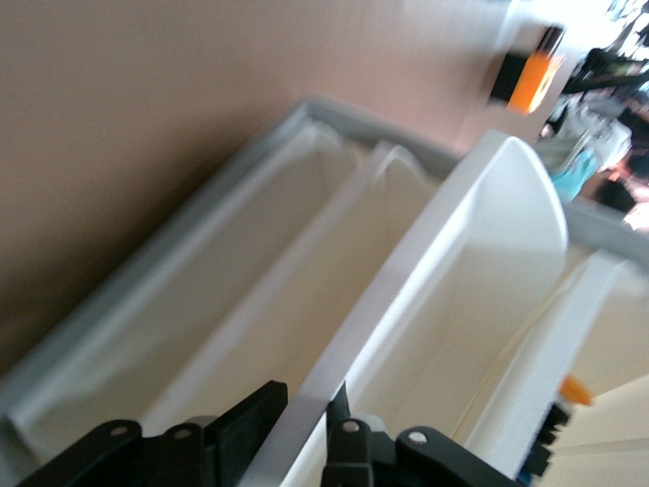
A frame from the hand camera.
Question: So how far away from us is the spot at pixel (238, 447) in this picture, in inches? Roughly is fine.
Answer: 4 inches

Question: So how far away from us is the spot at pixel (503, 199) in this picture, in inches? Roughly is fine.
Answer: 8 inches

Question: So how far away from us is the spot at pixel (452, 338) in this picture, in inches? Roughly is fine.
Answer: 13 inches

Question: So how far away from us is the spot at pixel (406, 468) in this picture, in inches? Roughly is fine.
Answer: 4 inches

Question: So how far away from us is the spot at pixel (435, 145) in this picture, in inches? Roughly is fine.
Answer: 9 inches

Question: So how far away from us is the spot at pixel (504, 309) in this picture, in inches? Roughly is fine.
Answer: 11 inches

